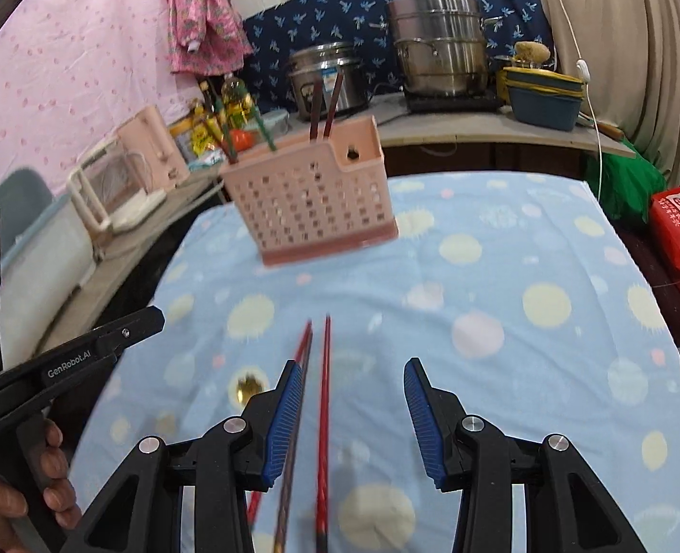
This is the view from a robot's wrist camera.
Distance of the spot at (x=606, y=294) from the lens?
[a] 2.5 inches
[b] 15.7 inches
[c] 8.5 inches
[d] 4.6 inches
c
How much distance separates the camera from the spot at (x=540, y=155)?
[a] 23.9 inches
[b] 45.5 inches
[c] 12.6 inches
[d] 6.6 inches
a
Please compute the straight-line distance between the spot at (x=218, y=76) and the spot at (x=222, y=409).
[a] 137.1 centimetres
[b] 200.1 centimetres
a
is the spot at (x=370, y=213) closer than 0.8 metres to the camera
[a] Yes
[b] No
a
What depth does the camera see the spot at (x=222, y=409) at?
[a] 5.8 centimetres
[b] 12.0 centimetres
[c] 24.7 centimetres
c
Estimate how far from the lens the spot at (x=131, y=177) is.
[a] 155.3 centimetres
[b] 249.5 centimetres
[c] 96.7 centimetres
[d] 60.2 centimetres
d
